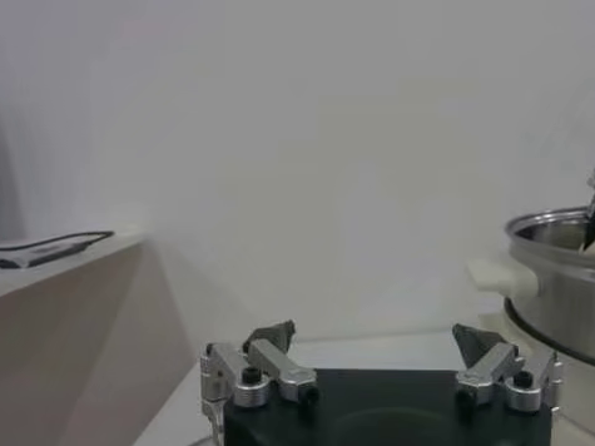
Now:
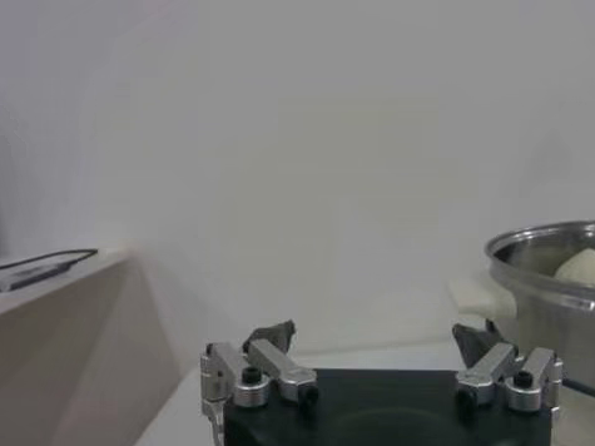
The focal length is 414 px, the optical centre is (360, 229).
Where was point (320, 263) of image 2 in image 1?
[332, 249]
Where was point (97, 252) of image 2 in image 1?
[112, 234]
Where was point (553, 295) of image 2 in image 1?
[577, 269]
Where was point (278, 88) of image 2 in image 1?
[293, 71]
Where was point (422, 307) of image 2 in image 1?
[435, 294]
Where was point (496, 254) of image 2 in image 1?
[517, 233]
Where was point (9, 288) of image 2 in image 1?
[27, 265]
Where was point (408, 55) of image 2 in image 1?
[425, 38]
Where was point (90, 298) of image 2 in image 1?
[105, 281]
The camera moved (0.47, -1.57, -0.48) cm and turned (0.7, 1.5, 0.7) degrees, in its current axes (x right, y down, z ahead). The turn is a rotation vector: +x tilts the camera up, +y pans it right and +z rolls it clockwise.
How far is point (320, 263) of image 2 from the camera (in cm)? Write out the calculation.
Match in image 1: (332, 249)
Lens distortion: small
Corrected for the turn = (332, 249) rotated by (-0.7, -1.5, -0.7) degrees = (321, 255)
Shift in y = 255 - 263 = -8 px, too small to triangulate
Depth ≈ 67.9 cm
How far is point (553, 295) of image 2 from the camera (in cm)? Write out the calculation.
Match in image 1: (577, 269)
Lens distortion: small
Corrected for the turn = (577, 269) rotated by (-0.7, -1.5, -0.7) degrees = (564, 271)
Shift in y = 271 - 295 = -24 px
Pixels from centre = 271 - 229 = 42 px
Depth = (focal length * move down - pixels from centre * move ahead) / shift = (414 * (-1.57) - 42 * (-0.48)) / (-24) = (-649.98 - (-20.16)) / (-24) = -629.82 / (-24) = 26.2 cm
